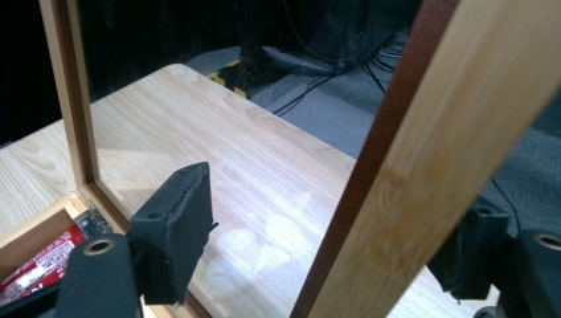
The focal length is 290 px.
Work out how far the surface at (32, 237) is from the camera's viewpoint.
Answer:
Approx. 21.7 centimeters
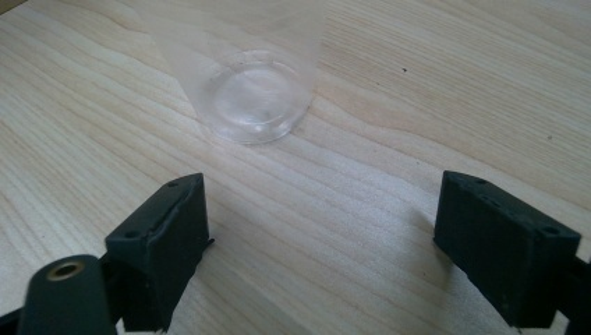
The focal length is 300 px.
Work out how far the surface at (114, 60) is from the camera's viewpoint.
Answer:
Approx. 14.3 centimeters
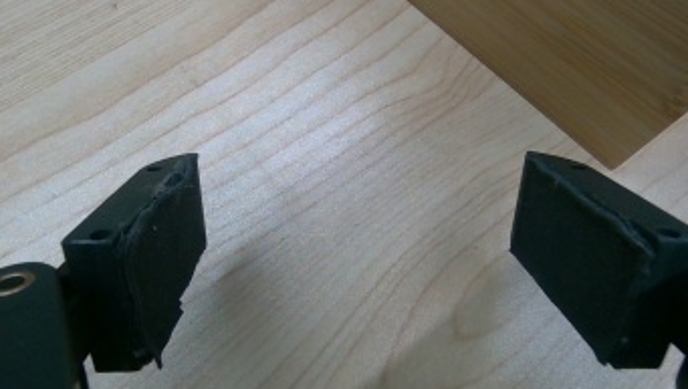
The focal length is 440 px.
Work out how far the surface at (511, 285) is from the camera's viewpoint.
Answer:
Approx. 10.8 centimeters
